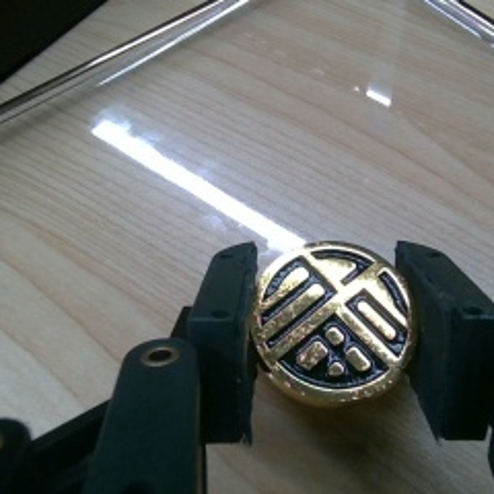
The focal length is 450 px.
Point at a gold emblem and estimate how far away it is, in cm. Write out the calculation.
Pixel: (332, 330)
Edges: (312, 243), (351, 399)
Span in the image = √((351 − 312)² + (399 − 243)²) = 161 px
True span ≈ 2.8 cm
Depth = focal length × true span ÷ span in the image = 450 × 2.8 ÷ 161 = 7.8 cm
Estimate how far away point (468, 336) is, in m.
0.067
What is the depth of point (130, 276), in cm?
12.4
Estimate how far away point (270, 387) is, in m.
0.105
